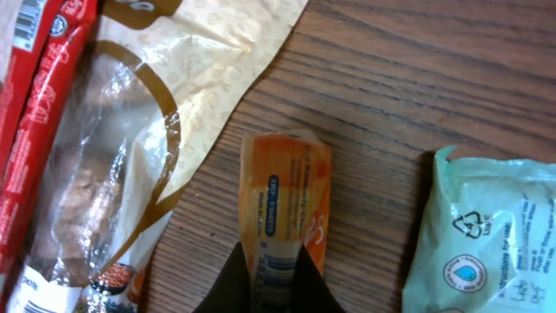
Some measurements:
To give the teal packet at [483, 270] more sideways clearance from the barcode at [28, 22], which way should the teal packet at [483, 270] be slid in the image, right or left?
right
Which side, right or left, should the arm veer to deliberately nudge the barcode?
left
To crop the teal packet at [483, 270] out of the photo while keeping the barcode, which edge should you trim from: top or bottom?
bottom
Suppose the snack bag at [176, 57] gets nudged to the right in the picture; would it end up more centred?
yes
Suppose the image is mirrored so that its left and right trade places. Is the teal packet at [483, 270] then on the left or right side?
left
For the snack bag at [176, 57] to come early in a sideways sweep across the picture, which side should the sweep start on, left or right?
left
